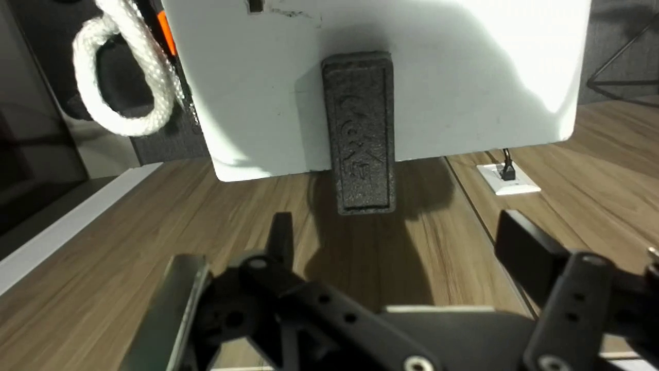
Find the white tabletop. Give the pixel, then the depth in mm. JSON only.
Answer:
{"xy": [464, 103], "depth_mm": 293}

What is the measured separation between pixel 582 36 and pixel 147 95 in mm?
373

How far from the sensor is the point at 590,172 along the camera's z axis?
2.535ft

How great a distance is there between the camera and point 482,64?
27.9cm

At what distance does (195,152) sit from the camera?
1.32m

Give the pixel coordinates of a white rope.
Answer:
(149, 72)

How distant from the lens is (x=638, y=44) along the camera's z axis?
1.04m

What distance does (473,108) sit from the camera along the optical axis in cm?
29.4

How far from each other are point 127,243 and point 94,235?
0.14 meters

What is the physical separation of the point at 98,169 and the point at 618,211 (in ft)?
4.95

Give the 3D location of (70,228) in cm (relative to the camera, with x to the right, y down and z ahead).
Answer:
(-67.3, 10.9, 98.5)

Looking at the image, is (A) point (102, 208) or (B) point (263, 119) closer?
(B) point (263, 119)

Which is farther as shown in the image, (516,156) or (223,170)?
(516,156)

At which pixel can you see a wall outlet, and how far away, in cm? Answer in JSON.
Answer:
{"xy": [507, 177], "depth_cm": 79.2}

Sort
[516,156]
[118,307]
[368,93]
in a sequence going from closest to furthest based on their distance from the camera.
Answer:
[368,93]
[118,307]
[516,156]

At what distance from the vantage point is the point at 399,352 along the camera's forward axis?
0.07m

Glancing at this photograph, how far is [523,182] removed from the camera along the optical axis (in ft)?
2.53

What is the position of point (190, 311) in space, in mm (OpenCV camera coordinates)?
(-34, 30, 92)

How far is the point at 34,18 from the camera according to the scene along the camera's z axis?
0.35 metres

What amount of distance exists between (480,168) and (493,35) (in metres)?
0.63
